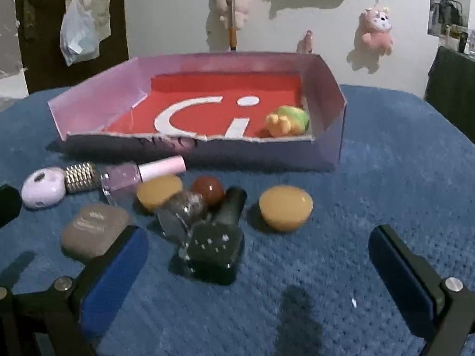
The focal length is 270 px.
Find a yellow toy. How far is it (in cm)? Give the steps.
Pixel: (289, 120)
Edges: (264, 123), (308, 118)
Size in the image = √((308 − 264)² + (123 − 118)²) = 44 px
Actual size ≈ 4.6 cm
Depth = focal length × actual size ÷ size in the image = 270 × 4.6 ÷ 44 = 28.2 cm
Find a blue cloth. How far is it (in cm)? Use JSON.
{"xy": [309, 333], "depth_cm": 11.5}
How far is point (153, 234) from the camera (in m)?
0.176
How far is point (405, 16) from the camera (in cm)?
116.5
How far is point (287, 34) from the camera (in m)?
1.315
